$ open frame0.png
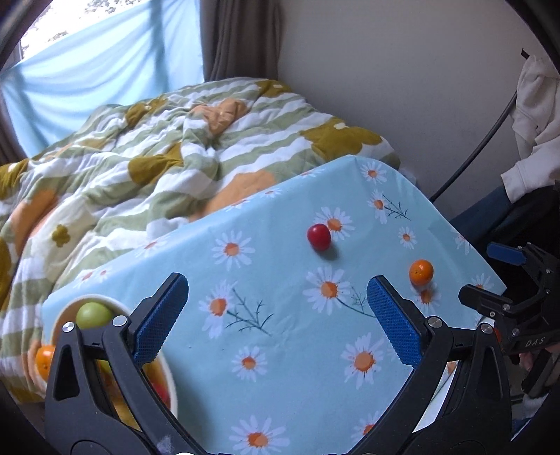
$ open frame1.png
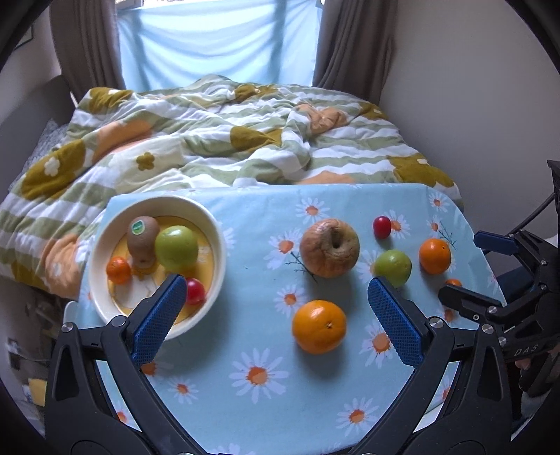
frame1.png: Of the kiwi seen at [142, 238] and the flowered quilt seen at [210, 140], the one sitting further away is the flowered quilt.
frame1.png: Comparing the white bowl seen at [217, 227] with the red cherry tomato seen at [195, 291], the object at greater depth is the white bowl.
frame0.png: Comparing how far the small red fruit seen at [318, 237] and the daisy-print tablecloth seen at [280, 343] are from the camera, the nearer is the daisy-print tablecloth.
